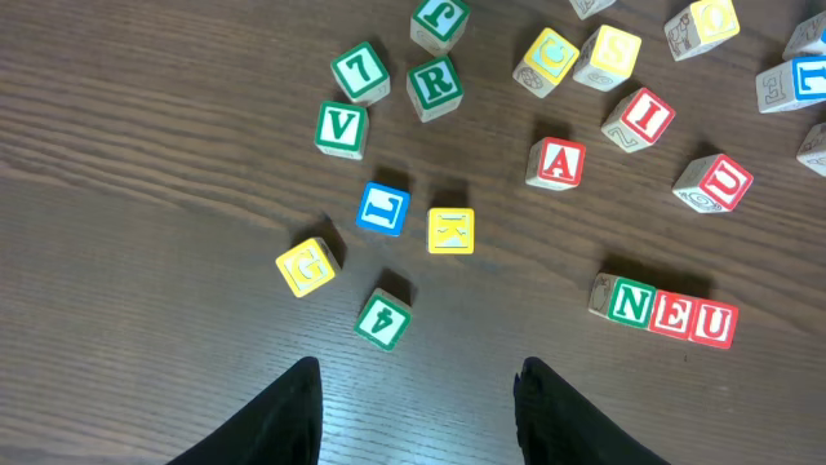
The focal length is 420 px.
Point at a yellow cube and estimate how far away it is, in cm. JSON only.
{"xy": [452, 221], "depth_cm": 27.9}
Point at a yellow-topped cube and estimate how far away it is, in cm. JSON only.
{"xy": [549, 60], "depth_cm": 28.2}
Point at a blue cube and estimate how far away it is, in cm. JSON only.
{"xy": [385, 202], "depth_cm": 27.8}
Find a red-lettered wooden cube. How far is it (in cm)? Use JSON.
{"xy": [715, 181], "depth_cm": 28.7}
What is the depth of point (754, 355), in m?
0.318
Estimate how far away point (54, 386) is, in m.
0.298
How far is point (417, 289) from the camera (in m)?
0.308
